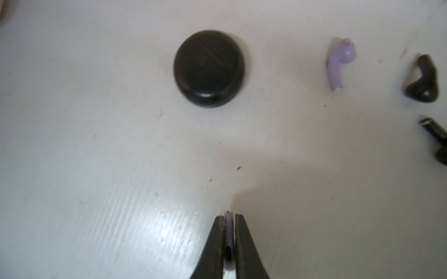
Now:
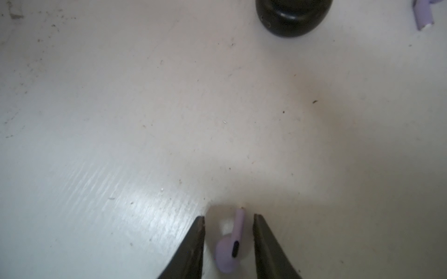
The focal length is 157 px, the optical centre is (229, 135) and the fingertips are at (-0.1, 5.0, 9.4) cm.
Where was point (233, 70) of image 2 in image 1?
[162, 141]
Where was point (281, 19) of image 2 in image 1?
[200, 98]
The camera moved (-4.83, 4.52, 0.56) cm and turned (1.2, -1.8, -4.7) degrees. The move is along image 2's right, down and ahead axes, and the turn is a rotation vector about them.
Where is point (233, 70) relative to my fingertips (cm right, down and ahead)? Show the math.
Match in image 1: (162, 141)
Lens distortion: small
Corrected for the turn = (162, 141) rotated by (-1.2, 1.8, 4.7) degrees = (167, 139)
Parallax in y = 139 - 70 = 69 px
Pixels from centre = 139 - 135 = 4 px
Depth = (focal length · move down - pixels from centre · move ahead) / parallax = (157 · 4.52 - 4 · 0.56) / 69 = (709.64 - 2.24) / 69 = 707.4 / 69 = 10.3 cm
Right of the camera ≈ 0.3 cm
Down from the camera ≈ -4.0 cm
Offset = (right, down, depth) - fingertips = (0.3, -4.0, 10.3) - (-0.1, 5.0, 9.4) = (0.4, -9.0, 0.9) cm
Between the fingers? no
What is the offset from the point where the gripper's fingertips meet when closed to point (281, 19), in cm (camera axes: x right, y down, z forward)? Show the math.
Match in image 1: (200, 98)
Lens distortion: small
Corrected for the turn = (200, 98) rotated by (-1.2, 1.8, 4.7) degrees = (208, 100)
Parallax in y = 100 - 19 = 81 px
Pixels from centre = 100 - 135 = -35 px
Depth = (focal length · move down - pixels from centre · move ahead) / parallax = (157 · 4.52 - (-35) · 0.56) / 81 = (709.64 - (-19.6)) / 81 = 729.24 / 81 = 9.0 cm
Right of the camera ≈ 3.0 cm
Down from the camera ≈ -6.3 cm
Offset = (right, down, depth) - fingertips = (3.0, -6.3, 9.0) - (-0.1, 5.0, 9.4) = (3.1, -11.3, -0.4) cm
Between the fingers? no
